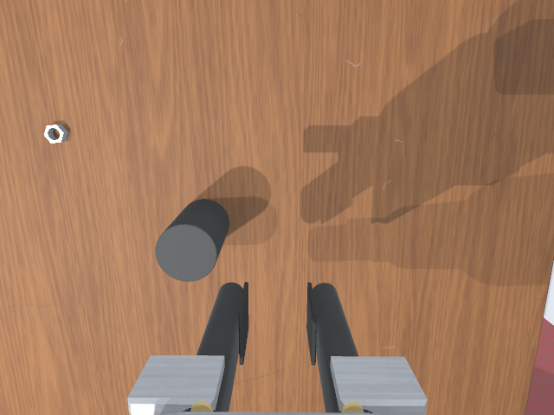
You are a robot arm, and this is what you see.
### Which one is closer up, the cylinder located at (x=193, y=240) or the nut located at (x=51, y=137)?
cylinder

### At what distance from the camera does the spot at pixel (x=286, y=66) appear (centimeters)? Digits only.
20.8

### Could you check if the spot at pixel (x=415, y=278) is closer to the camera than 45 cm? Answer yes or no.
Yes.

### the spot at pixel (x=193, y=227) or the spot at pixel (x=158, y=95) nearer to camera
spot at pixel (x=193, y=227)

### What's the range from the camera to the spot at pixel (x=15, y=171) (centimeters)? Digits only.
22.3

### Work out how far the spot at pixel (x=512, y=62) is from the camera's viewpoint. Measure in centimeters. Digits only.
20.7

